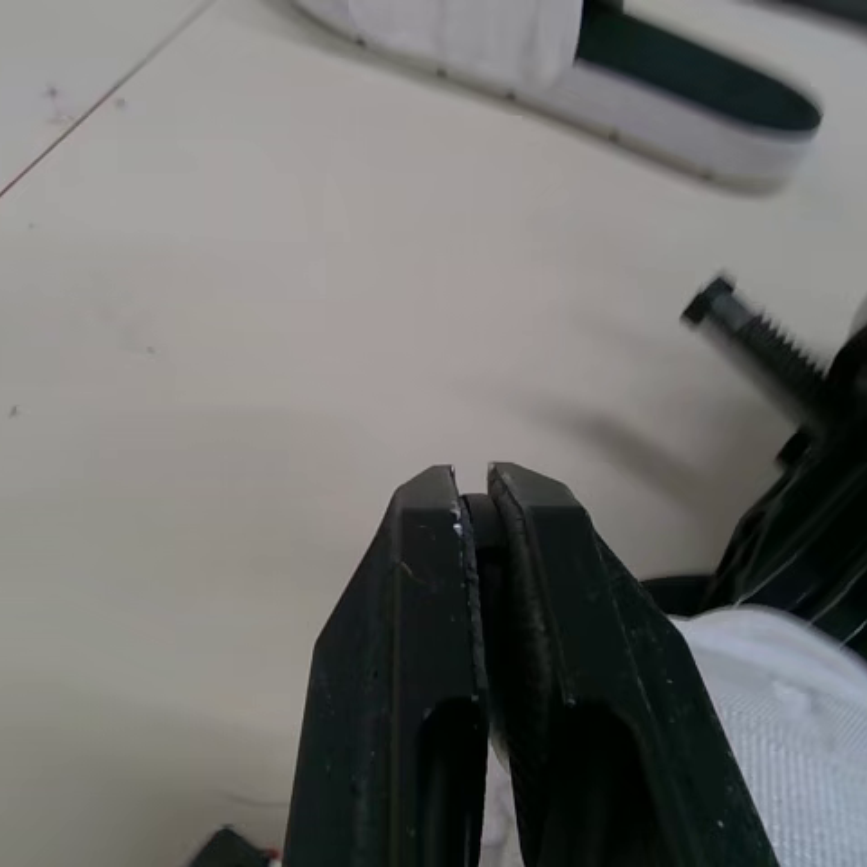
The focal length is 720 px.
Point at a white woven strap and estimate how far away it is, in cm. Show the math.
Location: (508, 44)
Opposite edges: (378, 44), (575, 44)
Apparent size = 575 - 378 = 197 px
Actual size ≈ 8.4 cm
Distance = focal length × actual size / apparent size = 720 × 8.4 / 197 = 30.7 cm
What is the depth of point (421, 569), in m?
0.069
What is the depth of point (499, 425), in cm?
18.9
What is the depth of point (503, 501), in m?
0.082
